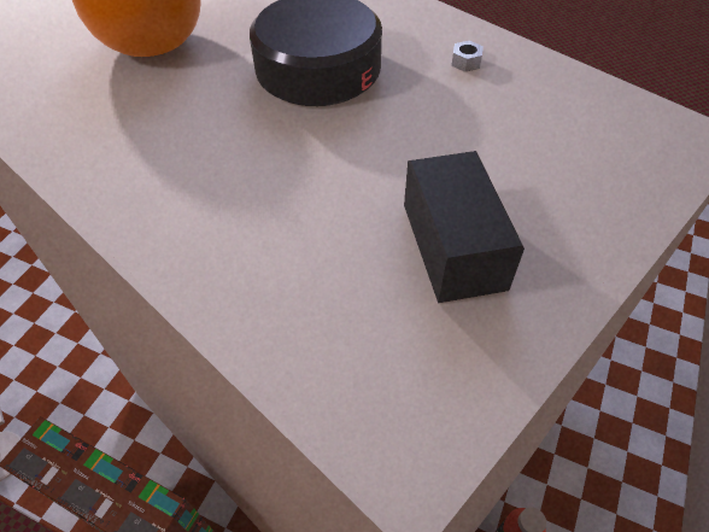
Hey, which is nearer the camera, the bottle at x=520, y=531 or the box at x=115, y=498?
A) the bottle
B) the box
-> B) the box
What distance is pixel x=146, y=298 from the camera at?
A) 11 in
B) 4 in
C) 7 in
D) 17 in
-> A) 11 in
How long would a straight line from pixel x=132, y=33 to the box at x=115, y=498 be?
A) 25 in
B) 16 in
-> B) 16 in
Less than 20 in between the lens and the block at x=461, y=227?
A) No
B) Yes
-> B) Yes
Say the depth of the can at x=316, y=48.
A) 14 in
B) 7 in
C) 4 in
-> A) 14 in
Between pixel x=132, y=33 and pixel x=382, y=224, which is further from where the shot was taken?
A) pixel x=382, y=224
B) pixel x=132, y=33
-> B) pixel x=132, y=33
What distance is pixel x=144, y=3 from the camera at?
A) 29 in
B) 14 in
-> B) 14 in
